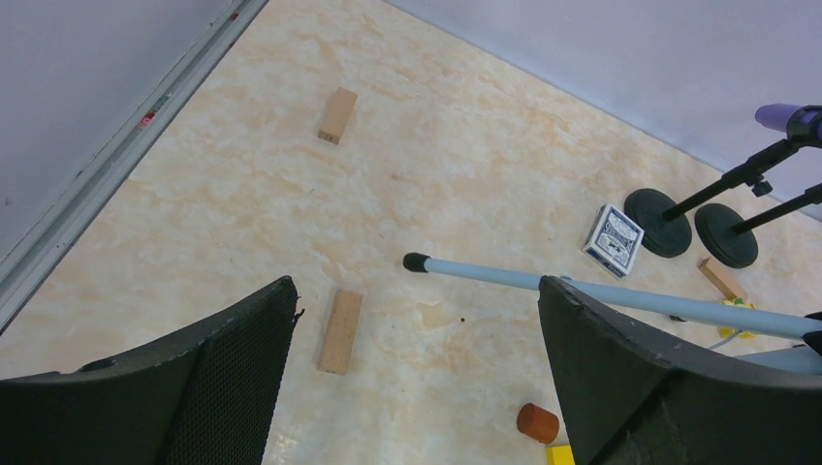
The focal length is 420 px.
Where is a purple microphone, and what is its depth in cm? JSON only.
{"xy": [774, 113], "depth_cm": 50.0}
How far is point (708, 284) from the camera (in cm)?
60.8
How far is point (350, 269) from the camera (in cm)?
42.8
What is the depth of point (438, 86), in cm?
60.0
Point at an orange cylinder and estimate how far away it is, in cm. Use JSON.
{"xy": [538, 421], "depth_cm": 39.4}
